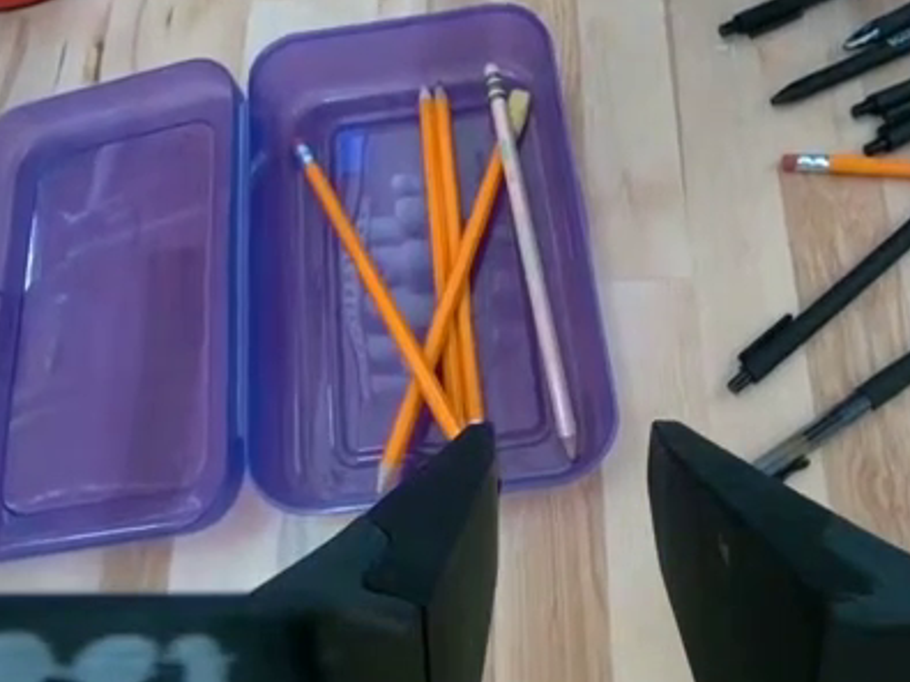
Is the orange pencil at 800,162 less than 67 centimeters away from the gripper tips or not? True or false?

True

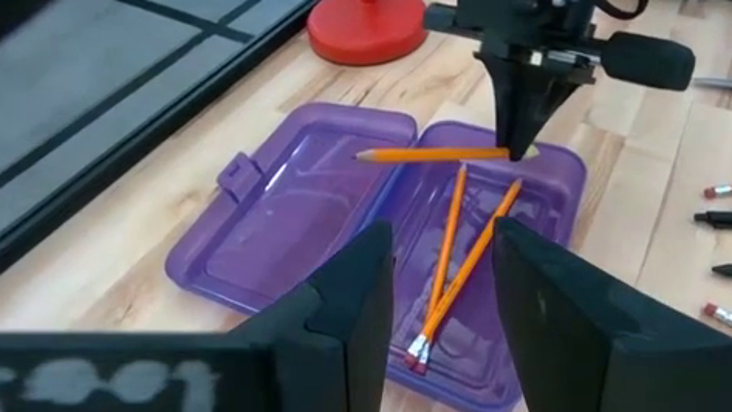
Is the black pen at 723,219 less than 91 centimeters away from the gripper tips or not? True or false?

True

